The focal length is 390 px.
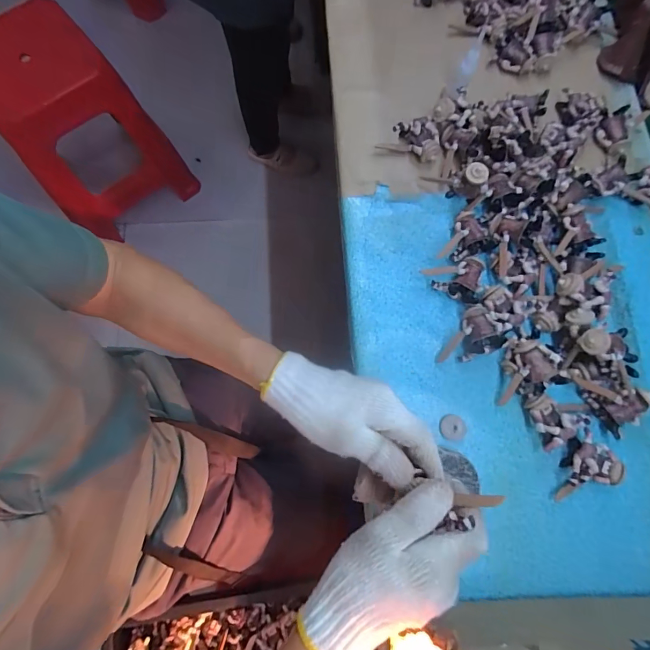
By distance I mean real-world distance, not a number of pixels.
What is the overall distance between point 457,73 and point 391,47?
126mm

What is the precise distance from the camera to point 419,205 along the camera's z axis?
51.9 centimetres

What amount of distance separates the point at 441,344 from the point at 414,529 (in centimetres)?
24.3

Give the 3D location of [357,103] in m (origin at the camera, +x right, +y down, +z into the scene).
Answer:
(0.044, -0.303, 0.531)

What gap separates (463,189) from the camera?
1.674 feet

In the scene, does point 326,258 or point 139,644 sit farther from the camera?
point 326,258

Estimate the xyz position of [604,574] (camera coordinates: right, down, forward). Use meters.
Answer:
(0.297, 0.265, 0.412)

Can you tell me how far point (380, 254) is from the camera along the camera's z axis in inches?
19.65

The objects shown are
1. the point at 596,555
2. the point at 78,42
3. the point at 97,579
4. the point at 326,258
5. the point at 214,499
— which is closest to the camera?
the point at 97,579

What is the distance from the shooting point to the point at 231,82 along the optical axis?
1204 mm

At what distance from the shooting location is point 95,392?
1.179 ft

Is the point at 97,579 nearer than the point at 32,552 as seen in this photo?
No

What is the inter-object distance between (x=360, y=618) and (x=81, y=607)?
0.24m

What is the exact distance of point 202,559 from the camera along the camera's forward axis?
1.660 ft

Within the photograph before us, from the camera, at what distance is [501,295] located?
46.3cm

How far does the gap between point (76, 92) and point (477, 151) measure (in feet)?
3.01

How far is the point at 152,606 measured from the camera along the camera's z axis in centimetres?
49.7

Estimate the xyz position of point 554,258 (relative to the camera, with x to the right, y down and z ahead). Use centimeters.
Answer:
(28.2, -8.1, 47.5)

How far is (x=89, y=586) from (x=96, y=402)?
0.16 metres

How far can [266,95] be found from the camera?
117.3 cm

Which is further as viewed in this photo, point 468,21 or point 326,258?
point 326,258

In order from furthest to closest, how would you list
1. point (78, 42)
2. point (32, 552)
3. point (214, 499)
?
point (78, 42), point (214, 499), point (32, 552)

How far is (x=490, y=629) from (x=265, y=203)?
4.290 feet
